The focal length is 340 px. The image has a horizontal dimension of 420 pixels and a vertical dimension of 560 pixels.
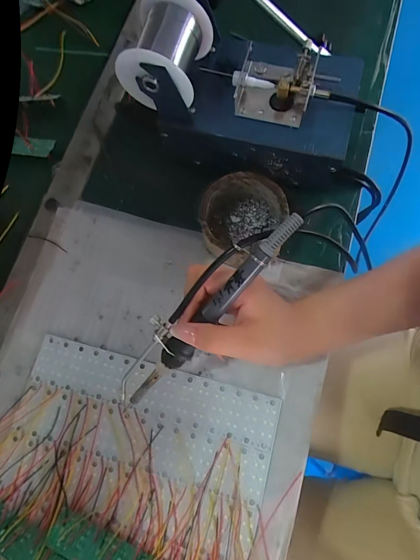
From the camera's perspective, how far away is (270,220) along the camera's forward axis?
0.36m

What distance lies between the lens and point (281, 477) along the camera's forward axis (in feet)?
1.01

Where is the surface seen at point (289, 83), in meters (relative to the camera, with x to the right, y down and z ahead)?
(0.070, -0.173, 0.286)

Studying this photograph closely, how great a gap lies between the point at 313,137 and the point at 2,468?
16.34 inches

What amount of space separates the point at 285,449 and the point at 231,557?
96 millimetres

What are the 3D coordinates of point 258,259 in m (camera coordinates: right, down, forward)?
(0.032, -0.014, 0.226)

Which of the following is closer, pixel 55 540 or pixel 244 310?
pixel 244 310

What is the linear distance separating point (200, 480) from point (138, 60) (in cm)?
35.5

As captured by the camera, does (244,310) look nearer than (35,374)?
Yes

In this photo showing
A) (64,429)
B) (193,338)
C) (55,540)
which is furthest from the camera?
(64,429)

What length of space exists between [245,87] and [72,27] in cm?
28.6

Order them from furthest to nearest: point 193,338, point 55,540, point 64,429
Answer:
point 64,429, point 55,540, point 193,338

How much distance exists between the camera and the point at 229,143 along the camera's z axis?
0.32m

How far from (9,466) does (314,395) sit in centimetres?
28.8

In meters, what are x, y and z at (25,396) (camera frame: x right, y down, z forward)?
(-0.176, 0.110, 0.342)

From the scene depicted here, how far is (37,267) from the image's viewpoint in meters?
0.37

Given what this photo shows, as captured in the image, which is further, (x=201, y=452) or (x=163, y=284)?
(x=163, y=284)

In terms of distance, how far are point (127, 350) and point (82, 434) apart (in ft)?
0.27

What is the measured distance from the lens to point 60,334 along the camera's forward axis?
0.35 meters

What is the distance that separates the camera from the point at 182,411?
1.074ft

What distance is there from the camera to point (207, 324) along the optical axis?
0.808ft

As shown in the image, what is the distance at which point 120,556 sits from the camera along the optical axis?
29.8 centimetres

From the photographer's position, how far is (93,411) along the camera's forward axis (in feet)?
1.10
